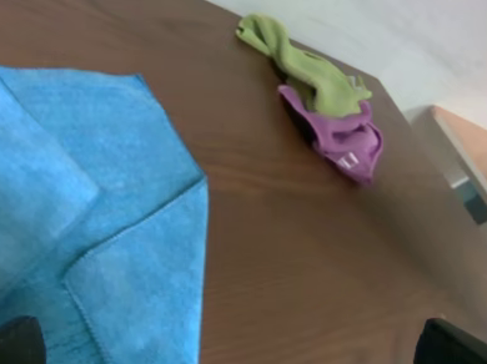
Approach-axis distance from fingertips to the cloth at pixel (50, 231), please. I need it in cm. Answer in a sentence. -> The remaining forward travel before the fingers are even with the cloth at pixel (50, 231) is 15.1 cm.
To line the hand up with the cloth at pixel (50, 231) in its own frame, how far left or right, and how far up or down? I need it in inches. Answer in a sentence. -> It's 4.4 in to the left and 2.5 in down in the gripper's frame.
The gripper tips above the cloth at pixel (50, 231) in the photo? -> No.
